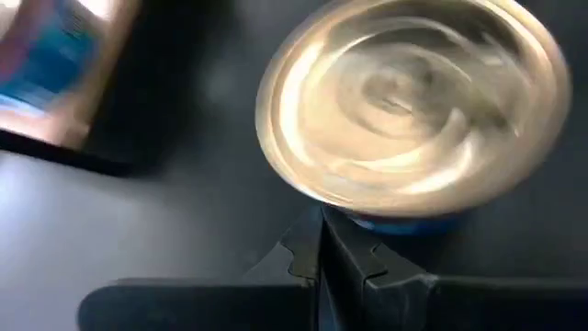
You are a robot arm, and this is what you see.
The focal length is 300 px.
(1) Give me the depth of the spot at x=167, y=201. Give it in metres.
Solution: Roughly 0.176 m.
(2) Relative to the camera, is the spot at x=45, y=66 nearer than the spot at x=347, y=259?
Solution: No.
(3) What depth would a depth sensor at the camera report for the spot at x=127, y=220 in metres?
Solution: Roughly 0.184 m.
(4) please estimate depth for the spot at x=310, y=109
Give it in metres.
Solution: Roughly 0.108 m.
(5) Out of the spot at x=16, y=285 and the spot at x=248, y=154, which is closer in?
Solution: The spot at x=248, y=154.
